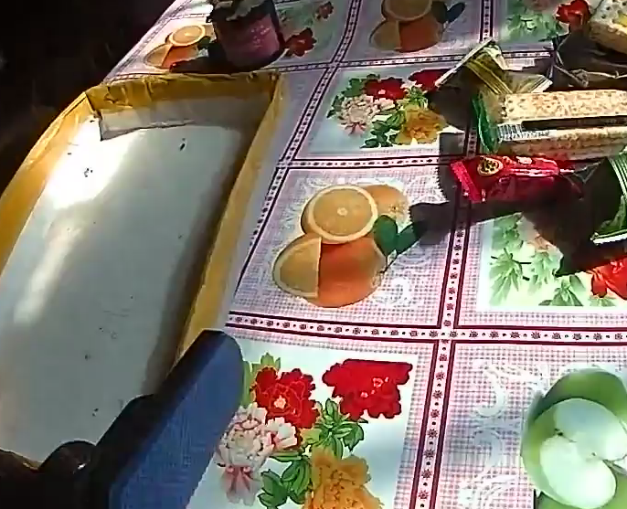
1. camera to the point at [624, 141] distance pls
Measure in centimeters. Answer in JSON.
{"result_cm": 28.1}
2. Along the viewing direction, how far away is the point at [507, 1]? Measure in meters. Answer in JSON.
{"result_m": 0.420}
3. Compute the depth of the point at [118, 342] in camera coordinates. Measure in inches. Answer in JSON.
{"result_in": 12.5}
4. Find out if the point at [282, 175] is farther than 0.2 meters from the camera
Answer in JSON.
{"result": true}
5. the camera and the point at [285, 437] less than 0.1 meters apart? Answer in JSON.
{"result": false}
